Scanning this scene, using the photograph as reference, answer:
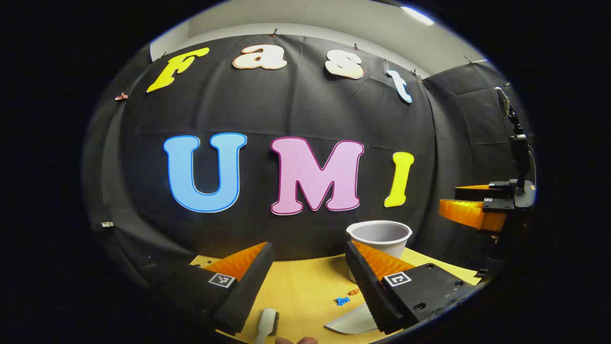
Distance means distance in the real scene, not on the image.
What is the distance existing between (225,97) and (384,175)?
51.5cm

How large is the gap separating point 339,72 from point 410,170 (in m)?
0.432

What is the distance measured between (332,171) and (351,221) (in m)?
0.182

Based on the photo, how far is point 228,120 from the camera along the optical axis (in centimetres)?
31.3

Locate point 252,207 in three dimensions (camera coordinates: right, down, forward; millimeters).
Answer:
(-132, 93, 356)

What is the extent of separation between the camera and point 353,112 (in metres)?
0.377

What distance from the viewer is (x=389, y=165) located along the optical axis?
0.426 m

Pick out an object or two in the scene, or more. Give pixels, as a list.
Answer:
- yellow desktop (305, 286)
- white garbage bin (379, 239)

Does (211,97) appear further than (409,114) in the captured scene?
No

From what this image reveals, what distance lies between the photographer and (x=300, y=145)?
35.9 cm

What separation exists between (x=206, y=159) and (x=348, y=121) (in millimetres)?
381

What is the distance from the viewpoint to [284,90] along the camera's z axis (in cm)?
32.8

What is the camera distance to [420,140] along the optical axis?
42.2 cm

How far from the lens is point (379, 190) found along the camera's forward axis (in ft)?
1.403

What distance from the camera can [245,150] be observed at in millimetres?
334

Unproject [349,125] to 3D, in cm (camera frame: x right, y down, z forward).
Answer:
(11.9, -15.0, 37.9)

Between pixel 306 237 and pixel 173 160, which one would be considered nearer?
pixel 173 160
